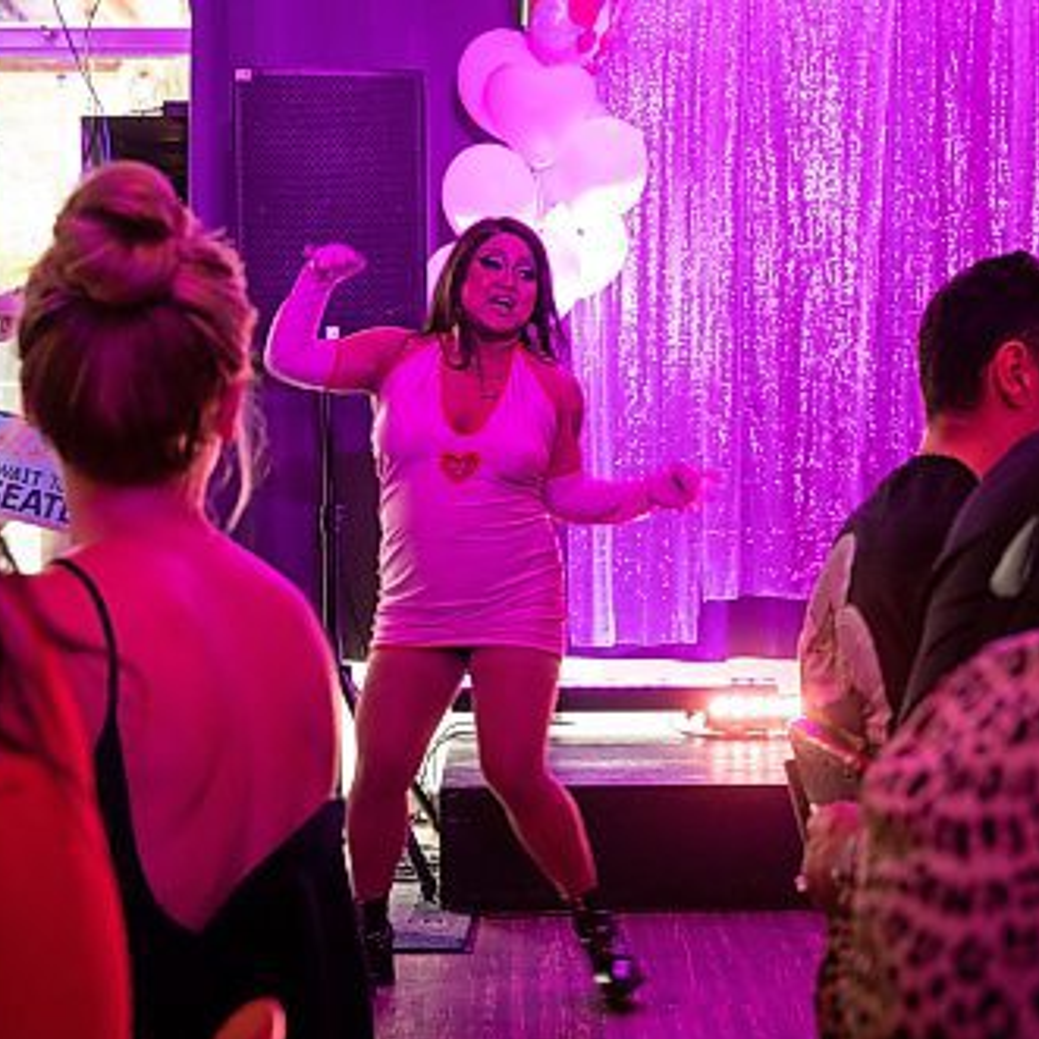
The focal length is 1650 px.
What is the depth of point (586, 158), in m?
4.367
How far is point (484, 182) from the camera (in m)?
4.398
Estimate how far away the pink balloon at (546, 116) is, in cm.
446.1
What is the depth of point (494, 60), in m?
4.629
